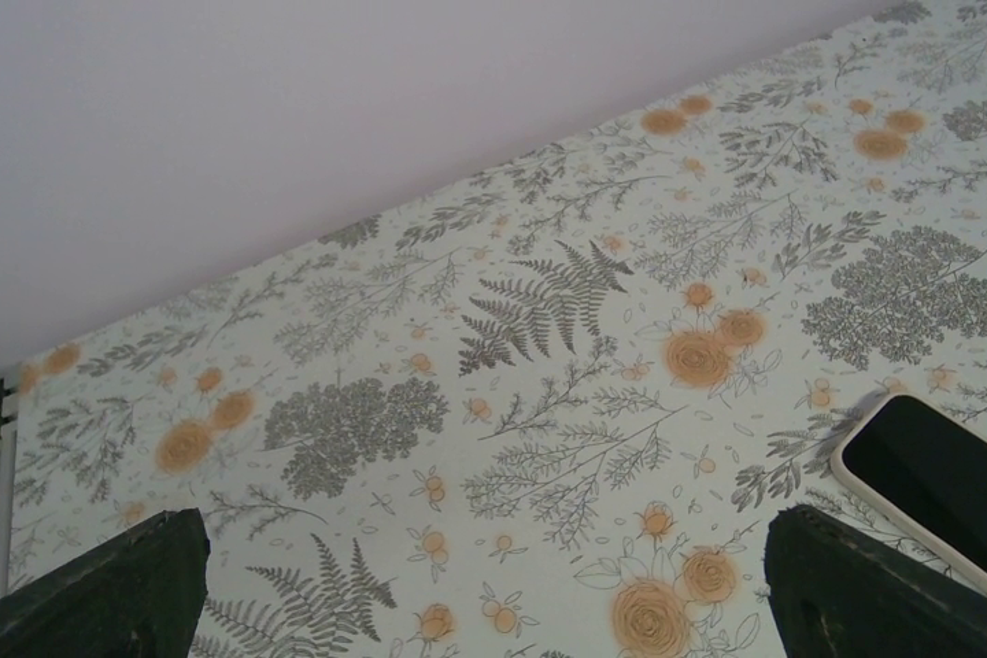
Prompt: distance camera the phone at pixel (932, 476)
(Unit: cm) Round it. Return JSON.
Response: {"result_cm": 33}

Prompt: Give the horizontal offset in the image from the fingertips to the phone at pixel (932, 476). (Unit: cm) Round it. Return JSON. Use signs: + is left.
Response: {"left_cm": -25}

